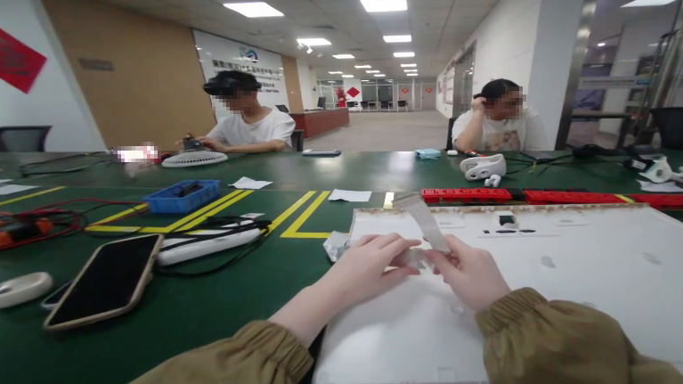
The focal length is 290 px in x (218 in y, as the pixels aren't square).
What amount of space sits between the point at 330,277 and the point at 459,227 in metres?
0.310

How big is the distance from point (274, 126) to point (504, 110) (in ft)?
4.012

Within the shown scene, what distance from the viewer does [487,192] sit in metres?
0.605

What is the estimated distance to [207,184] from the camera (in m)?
0.832

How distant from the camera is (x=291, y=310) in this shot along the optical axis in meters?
0.327

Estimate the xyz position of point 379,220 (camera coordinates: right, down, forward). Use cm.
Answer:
(7.6, 7.4, 56.5)

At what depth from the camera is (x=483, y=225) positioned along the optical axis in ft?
1.731

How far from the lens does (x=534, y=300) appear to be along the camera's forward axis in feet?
0.880

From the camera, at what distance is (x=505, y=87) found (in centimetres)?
111.1

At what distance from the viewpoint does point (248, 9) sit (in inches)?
161.81

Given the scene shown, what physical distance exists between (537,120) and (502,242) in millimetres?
1156

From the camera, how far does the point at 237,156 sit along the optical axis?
55.49 inches

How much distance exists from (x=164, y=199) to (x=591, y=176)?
1.267 meters

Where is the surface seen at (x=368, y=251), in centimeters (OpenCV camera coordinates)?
(3.5, 9.7, 36.4)

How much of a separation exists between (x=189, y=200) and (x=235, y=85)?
108.8cm

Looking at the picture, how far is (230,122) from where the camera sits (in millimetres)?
1821

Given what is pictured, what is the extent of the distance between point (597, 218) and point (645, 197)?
0.163m

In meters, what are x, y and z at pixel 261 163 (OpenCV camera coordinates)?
(-0.416, -0.208, 1.628)
